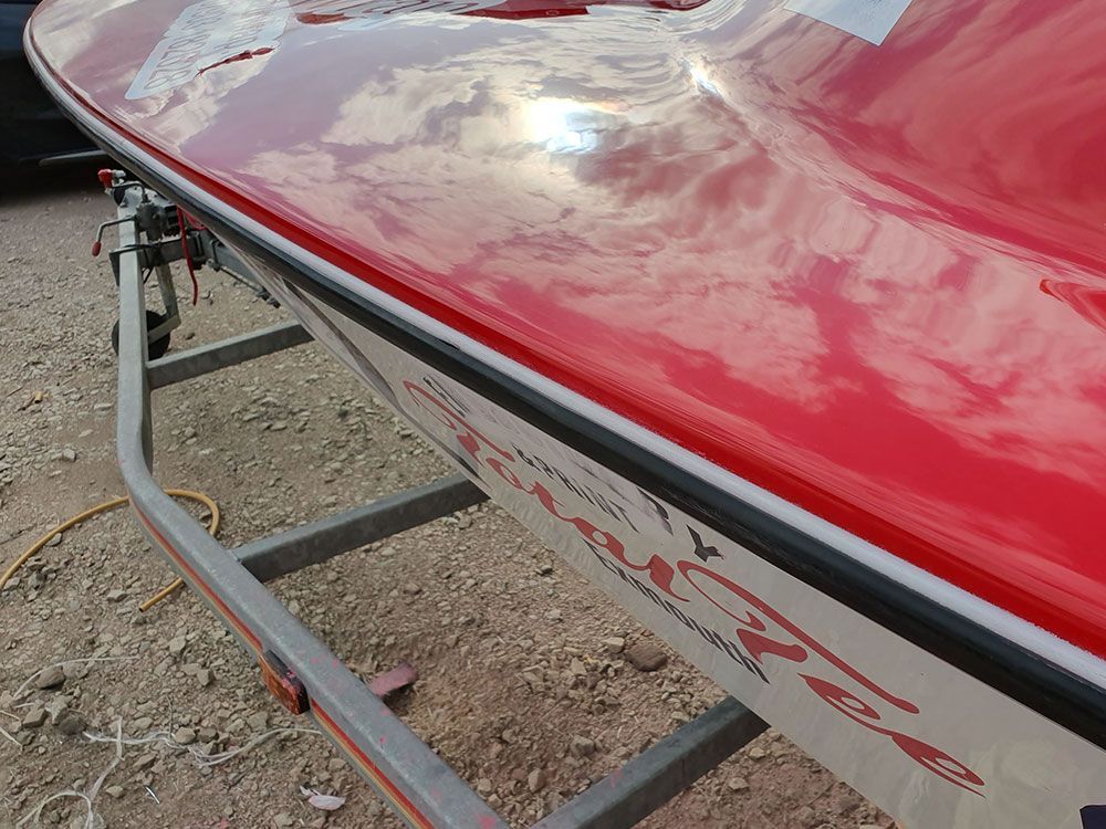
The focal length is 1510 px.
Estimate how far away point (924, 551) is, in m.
2.05
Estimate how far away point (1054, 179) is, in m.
2.49
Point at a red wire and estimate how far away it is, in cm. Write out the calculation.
Location: (188, 255)
Edges: (178, 207), (197, 302)
Size in pixels = √((197 − 178)² + (302 − 207)²) = 97 px
Real size ≈ 28.0 cm
Depth = focal length × real size / size in pixels = 1510 × 28.0 / 97 = 435.9 cm
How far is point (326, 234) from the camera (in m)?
2.64
